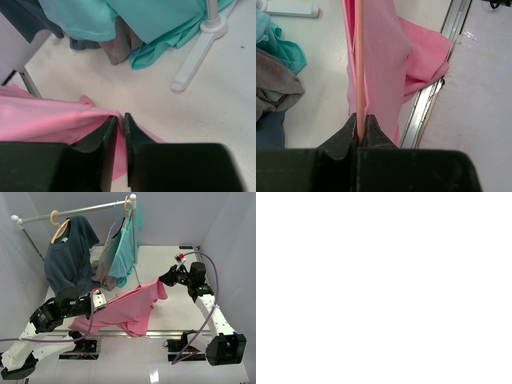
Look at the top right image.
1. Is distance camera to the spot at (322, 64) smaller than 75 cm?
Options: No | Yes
Yes
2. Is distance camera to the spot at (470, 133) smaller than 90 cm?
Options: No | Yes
Yes
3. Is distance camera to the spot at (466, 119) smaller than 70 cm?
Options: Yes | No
Yes
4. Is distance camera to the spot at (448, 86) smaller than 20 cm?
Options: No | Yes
No
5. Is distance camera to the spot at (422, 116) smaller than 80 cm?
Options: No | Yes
Yes
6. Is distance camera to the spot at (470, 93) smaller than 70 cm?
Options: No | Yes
Yes
